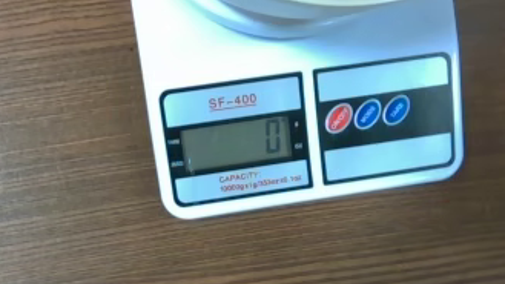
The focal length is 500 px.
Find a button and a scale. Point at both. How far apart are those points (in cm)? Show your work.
Button: at (396, 109), depth ≈ 24.0 cm
Scale: at (304, 115), depth ≈ 23.7 cm
Gap across the image ≈ 4.5 cm
Depth gap = 24.0 - 23.7 = 0.3 cm
Distance = √(gap across the image² + depth gap²) = √(4.5² + 0.3²) = 4.5 cm
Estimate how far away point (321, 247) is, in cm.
26.2
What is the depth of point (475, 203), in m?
0.27
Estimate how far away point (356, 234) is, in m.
0.26
